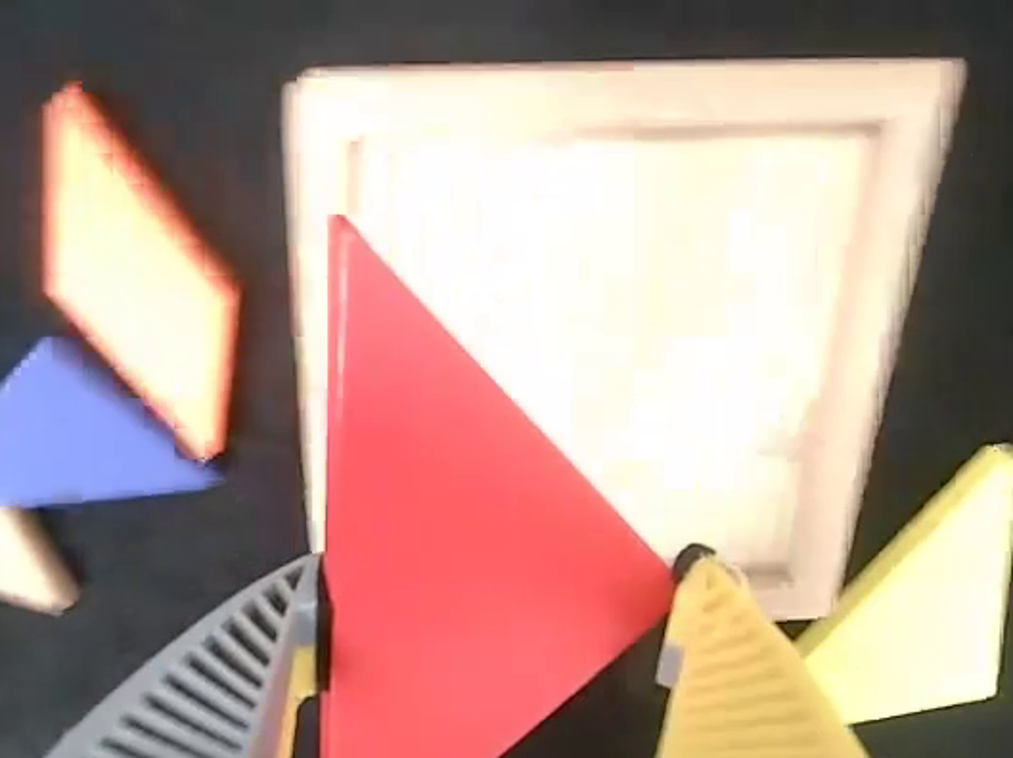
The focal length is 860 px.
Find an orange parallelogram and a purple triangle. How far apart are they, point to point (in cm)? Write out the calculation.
Orange parallelogram: at (131, 289), depth ~ 17.9 cm
Purple triangle: at (45, 439), depth ~ 18.3 cm
Offset across the image ~ 3.6 cm
Depth offset = 18.3 - 17.9 = 0.4 cm
Straight-line distance = sqrt(offset across the image**2 + depth offset**2) = sqrt(3.6**2 + 0.4**2) = 3.6 cm
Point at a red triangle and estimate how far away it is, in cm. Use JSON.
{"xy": [458, 573], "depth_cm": 12.8}
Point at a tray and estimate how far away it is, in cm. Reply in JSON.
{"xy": [611, 96], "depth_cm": 17.0}
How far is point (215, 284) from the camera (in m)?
0.178
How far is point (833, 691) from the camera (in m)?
0.224
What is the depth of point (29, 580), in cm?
20.0
